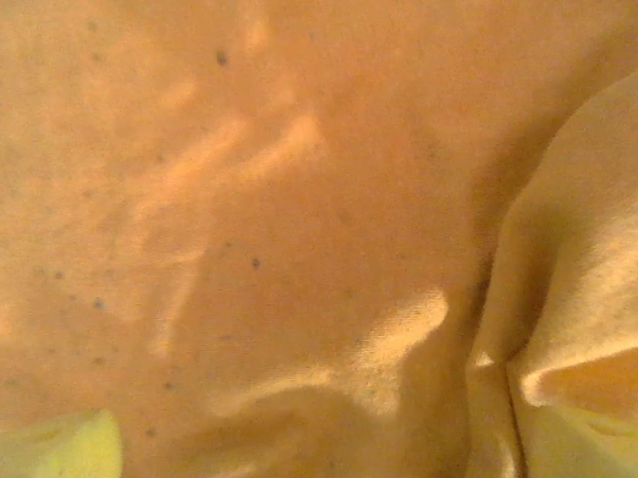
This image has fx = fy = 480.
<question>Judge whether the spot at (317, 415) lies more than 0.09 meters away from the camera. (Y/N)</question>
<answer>Y</answer>
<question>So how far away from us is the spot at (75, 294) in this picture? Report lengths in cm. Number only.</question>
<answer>14.8</answer>
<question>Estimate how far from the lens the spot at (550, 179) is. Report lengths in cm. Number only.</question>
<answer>10.2</answer>
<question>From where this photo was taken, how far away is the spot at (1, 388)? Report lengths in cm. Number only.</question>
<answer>15.8</answer>
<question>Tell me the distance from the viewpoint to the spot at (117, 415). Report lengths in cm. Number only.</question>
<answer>14.6</answer>
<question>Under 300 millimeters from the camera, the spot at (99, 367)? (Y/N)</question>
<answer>Y</answer>
